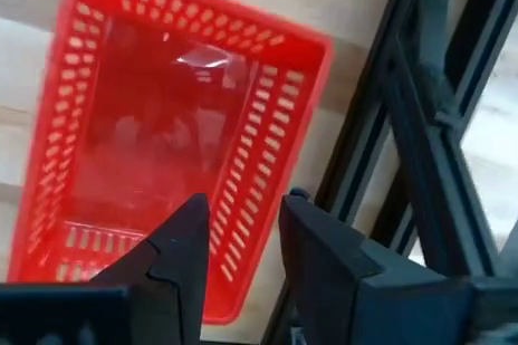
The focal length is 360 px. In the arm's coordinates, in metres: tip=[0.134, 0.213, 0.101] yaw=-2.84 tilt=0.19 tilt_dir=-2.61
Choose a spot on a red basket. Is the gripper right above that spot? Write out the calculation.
Red basket: pixel (172, 134)
Spot straight below the gripper: (194, 115)
Error right in the image ≈ -0.013 m
Error up in the image ≈ -0.011 m
Image right, in the arm's axes = (cos(yaw), sin(yaw)) = (cos(-2.84), sin(-2.84)) = (-0.955, -0.297)
Image up, in the arm's axes = (-sin(yaw), cos(yaw)) = (0.297, -0.955)
Move = error right × image right + error up × image up = -0.013 × (-0.955, -0.297) + (-0.011) × (0.297, -0.955) = (0.009, 0.014) m
New position = tip + move = (0.134, 0.213) + (0.009, 0.014) = (0.143, 0.227) m
Length of the move = √(0.009² + 0.014²) = 0.017 m
Lined up (within 0.02 m)? 0.017 < 0.02, so yes
